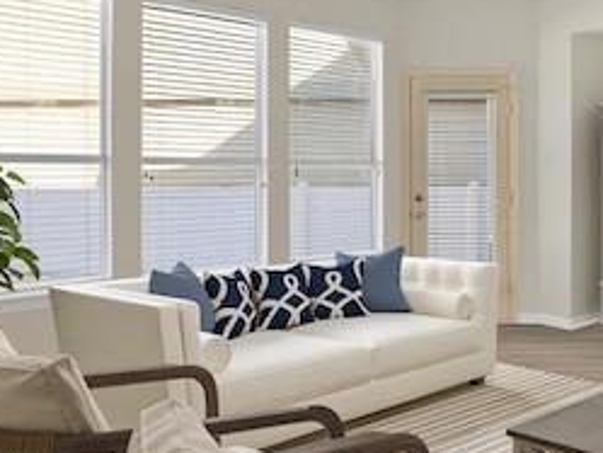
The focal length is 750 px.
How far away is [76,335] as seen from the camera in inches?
147

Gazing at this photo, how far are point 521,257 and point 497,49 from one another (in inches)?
71.4

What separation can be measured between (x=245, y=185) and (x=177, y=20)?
122 cm

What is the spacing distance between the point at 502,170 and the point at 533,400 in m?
2.64

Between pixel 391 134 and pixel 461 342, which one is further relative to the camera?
pixel 391 134

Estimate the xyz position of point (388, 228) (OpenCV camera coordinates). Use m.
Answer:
(0.75, 0.02, 6.19)

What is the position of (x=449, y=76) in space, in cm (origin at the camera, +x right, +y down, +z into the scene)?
(128, -129, 623)

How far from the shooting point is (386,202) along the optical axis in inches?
243

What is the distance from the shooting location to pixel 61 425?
5.40 ft

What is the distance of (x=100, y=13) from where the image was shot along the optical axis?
192 inches

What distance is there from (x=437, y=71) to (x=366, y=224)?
1433 mm

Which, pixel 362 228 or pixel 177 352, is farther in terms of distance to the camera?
pixel 362 228

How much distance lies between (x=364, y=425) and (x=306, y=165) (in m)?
2.50

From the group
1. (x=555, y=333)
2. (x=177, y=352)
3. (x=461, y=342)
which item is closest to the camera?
(x=177, y=352)

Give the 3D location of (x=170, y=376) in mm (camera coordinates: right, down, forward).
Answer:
(-408, 489, 2604)

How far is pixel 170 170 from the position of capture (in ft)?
17.2

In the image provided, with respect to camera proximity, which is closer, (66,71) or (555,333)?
(66,71)

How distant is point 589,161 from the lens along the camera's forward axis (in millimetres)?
6103

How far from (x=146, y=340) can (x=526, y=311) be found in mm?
3982

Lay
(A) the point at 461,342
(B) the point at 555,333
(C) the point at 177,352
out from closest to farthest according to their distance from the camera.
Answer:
(C) the point at 177,352 < (A) the point at 461,342 < (B) the point at 555,333

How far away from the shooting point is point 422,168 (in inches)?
247

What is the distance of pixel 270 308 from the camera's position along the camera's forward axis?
13.7ft

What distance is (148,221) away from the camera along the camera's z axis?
5.15 metres
